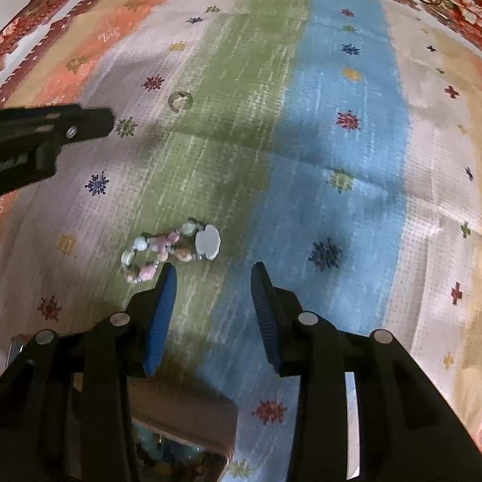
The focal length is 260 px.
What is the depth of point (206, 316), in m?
0.165
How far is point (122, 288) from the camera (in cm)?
17.8
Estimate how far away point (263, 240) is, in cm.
17.6
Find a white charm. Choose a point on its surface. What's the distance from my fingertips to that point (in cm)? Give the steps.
Where the fingertips would meet: pixel (217, 280), depth ≈ 12.9 cm
White charm: pixel (206, 242), depth ≈ 17.7 cm
Forward = object depth - fingertip depth = 17.7 - 12.9 = 4.8 cm
Right of the fingertips ≈ -0.7 cm
Down from the fingertips ≈ -1.3 cm
Distance = sqrt(forward^2 + right^2 + down^2) = sqrt(4.8^2 + (-0.7)^2 + (-1.3)^2) = 5.0 cm
